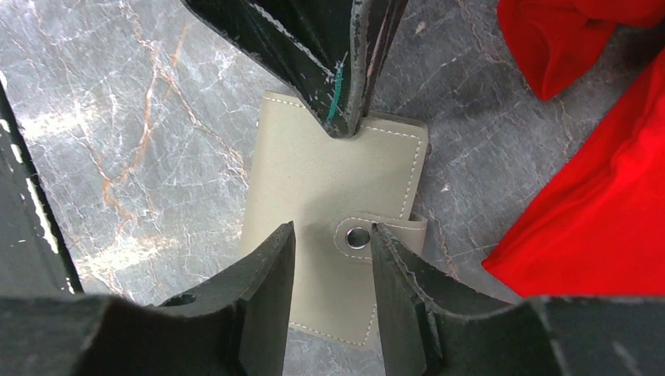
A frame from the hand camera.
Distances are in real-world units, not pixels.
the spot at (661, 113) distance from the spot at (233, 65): 7 inches.
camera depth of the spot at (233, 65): 7 inches.
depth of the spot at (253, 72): 7 inches.
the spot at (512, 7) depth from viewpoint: 6 inches.
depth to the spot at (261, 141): 6 inches.
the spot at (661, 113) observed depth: 5 inches.
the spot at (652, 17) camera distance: 5 inches.
